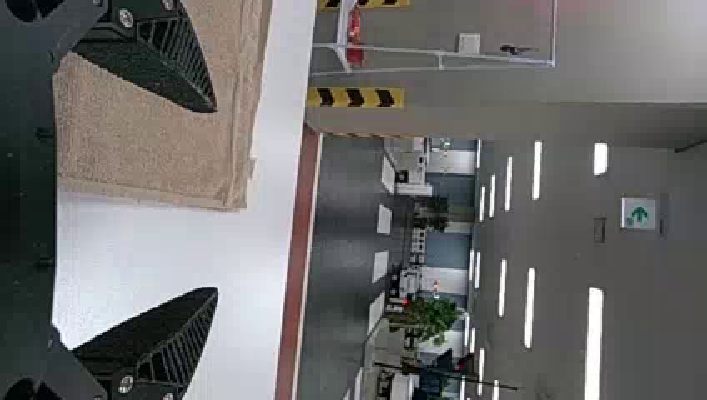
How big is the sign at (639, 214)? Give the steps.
True size ~ 22.5 cm
Endpoints: (639, 199), (639, 229)
Size in pixels = 229 - 199 = 30 px
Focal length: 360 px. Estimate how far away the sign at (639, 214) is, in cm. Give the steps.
Distance = focal length * true size / size in pixels = 360 * 22.5 / 30 = 270.0 cm
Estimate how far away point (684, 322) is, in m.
2.375
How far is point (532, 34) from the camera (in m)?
2.079
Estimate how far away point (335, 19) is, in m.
2.313
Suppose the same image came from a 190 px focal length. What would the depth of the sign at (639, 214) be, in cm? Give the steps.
Distance = focal length * true size / size in pixels = 190 * 22.5 / 30 = 142.5 cm
